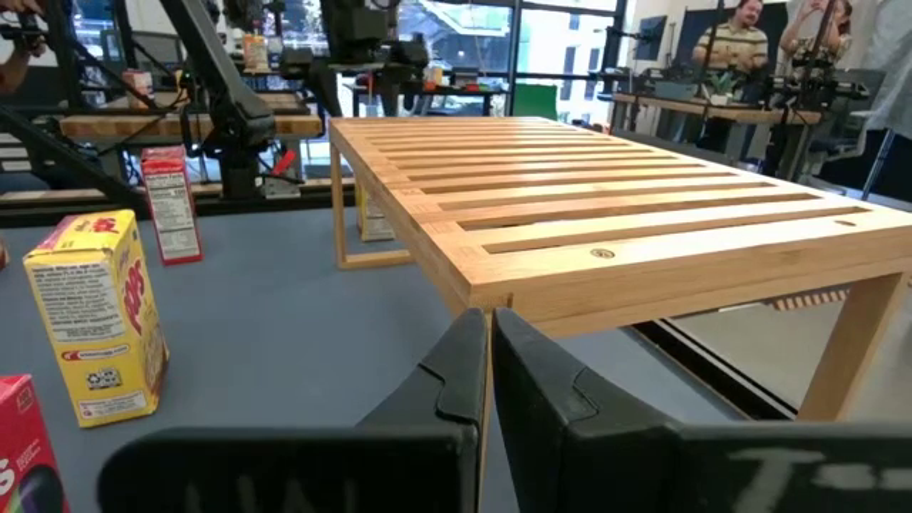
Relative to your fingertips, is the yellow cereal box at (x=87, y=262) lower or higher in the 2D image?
In the 2D image, the yellow cereal box at (x=87, y=262) appears higher than the fingertips.
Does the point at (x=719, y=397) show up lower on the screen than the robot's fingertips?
Yes.
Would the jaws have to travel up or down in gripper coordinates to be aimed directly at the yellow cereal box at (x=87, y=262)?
It's down.
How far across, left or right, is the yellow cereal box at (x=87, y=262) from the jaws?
0.217 m to the left, more or less.
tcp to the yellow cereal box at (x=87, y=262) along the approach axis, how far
I'd say 0.144 m.
